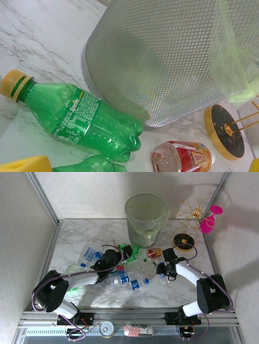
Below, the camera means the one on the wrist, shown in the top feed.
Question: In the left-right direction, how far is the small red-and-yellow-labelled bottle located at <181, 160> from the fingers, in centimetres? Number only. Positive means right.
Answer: 4.4

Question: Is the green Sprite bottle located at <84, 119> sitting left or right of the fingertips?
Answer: left

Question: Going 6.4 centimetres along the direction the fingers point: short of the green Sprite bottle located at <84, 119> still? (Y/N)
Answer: Y

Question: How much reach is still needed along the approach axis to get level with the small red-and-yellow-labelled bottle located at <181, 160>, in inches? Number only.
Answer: 5.3

